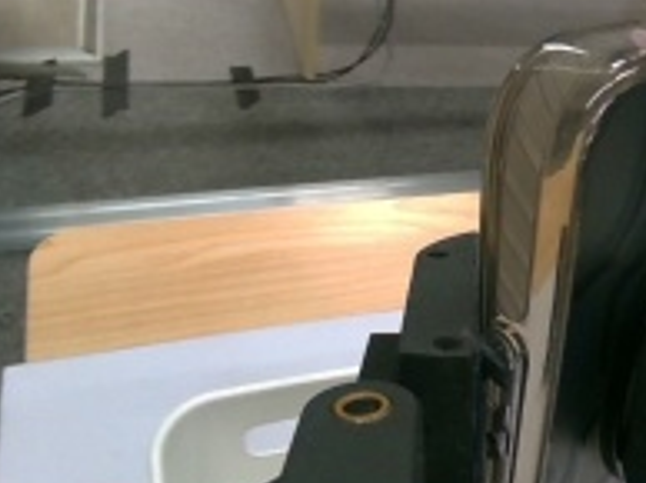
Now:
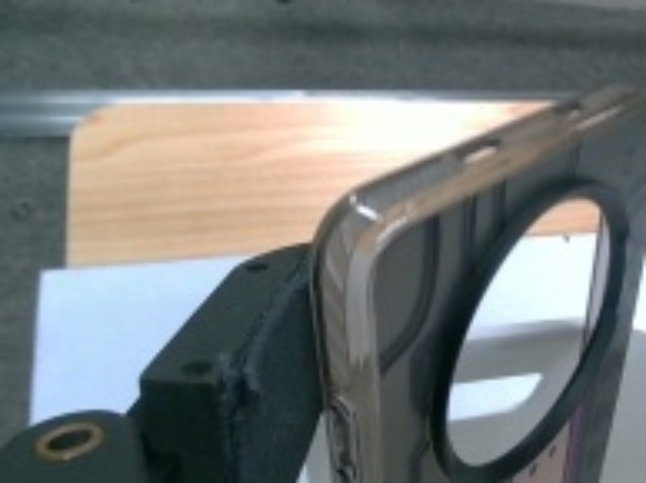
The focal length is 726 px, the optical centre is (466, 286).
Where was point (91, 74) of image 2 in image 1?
[68, 188]
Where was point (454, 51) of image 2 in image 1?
[406, 138]
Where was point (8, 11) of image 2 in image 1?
out of view
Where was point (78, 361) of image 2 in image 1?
[34, 434]
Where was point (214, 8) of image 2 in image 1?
[181, 118]
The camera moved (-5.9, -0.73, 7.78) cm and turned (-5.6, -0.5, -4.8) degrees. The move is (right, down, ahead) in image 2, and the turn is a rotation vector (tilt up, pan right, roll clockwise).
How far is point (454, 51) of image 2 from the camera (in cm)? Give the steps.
Same point in image 1: (406, 138)
Lens distortion: small
With the camera's turn undone = (406, 138) rotated by (5.6, 0.5, 4.8) degrees = (427, 58)
Shift in x = 427 - 454 = -27 px
Pixels from centre = 427 - 466 = -39 px
Depth = (focal length * move right - pixels from centre * move ahead) / shift = (726 * (-5.9) - (-39) * 7.78) / (-27) = (-4283.4 - (-303.42)) / (-27) = -3979.98 / (-27) = 147.4 cm
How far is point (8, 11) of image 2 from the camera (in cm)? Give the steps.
Same point in image 1: out of view, so can't triangulate
Depth by eye ≈ 125.2 cm
